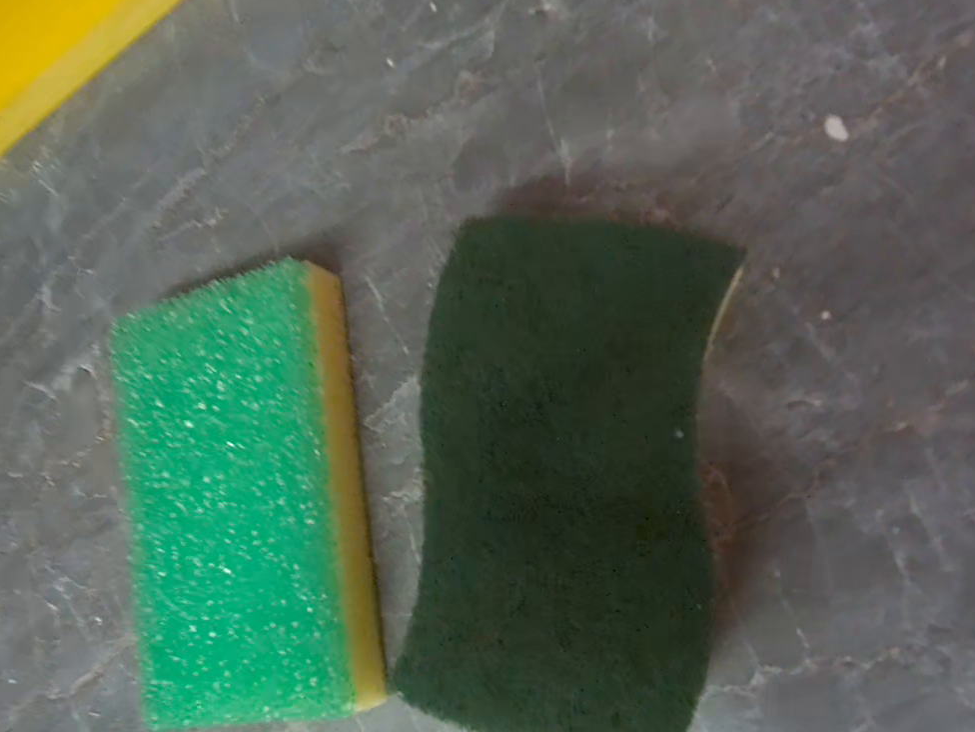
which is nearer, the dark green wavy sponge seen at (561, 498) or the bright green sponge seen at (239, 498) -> The dark green wavy sponge.
